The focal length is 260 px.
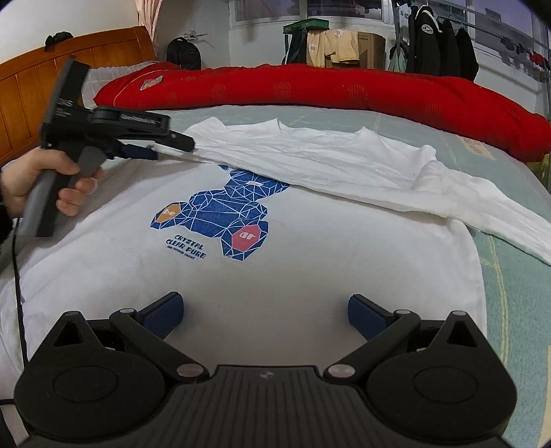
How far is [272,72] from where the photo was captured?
590 mm

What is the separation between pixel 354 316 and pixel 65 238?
25.3 centimetres

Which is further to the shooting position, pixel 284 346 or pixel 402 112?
pixel 402 112

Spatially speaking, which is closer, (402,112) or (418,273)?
(418,273)

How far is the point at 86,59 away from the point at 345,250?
62.01 inches

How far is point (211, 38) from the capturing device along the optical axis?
177.5 cm

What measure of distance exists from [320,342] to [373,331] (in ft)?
0.099

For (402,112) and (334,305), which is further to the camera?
(402,112)

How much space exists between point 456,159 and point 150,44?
5.925ft

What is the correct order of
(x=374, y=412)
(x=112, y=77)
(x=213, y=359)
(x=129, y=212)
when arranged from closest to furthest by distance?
(x=374, y=412), (x=213, y=359), (x=129, y=212), (x=112, y=77)

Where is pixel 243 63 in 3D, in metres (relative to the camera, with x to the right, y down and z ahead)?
(-0.240, -1.708, 2.091)

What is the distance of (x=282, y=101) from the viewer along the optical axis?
0.588 metres

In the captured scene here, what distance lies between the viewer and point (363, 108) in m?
0.532

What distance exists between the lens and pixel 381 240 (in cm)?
17.1

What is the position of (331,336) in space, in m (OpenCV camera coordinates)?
(0.032, 0.050, 0.119)

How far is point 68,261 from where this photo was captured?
16.7cm

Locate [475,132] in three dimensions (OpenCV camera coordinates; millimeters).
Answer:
(498, -250, 425)

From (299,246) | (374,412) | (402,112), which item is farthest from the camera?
(402,112)

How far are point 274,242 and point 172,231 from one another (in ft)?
0.261

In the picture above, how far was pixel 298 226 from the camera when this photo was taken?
0.187 meters

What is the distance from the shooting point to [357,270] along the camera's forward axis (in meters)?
0.152

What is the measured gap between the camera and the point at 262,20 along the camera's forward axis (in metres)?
1.756

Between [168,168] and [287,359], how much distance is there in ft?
0.834
